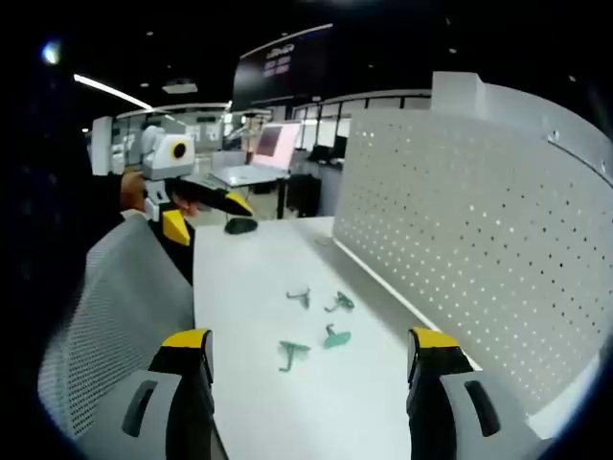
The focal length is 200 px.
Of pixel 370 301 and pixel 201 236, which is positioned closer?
pixel 370 301

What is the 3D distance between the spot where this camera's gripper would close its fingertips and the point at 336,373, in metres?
0.168

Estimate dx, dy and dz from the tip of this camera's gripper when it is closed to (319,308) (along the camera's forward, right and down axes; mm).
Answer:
(217, 6, 71)

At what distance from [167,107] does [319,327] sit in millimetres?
6287

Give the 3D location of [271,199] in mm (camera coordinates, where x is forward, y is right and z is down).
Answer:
(3546, -679, -659)

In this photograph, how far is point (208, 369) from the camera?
73 mm

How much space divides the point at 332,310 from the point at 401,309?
5.68 inches

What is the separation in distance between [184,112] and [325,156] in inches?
170.09

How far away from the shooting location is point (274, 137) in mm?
857

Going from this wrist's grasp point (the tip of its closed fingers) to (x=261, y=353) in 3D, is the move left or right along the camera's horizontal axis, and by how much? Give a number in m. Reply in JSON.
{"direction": "left", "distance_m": 0.079}

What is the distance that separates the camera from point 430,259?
0.314 m

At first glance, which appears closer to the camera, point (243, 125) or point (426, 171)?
point (426, 171)

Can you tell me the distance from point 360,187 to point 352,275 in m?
0.206

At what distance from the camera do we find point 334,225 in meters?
0.574

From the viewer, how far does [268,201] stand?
345.0 cm

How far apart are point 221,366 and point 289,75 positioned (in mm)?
872

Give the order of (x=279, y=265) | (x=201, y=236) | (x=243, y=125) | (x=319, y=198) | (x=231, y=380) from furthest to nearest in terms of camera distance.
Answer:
(x=243, y=125)
(x=319, y=198)
(x=201, y=236)
(x=279, y=265)
(x=231, y=380)

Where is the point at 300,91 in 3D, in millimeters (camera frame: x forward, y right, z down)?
(586, -33, -516)

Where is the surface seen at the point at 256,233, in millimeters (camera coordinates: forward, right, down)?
(569, -153, -10)

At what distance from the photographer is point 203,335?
0.291 feet

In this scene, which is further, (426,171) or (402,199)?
(402,199)

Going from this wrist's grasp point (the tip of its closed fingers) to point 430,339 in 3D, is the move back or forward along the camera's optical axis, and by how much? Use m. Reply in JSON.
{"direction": "back", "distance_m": 0.048}

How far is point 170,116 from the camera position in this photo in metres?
3.766

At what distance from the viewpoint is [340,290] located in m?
0.394

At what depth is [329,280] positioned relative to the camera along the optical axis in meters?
0.421

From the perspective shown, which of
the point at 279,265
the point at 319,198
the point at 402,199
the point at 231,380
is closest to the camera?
the point at 231,380

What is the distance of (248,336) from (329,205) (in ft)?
8.031
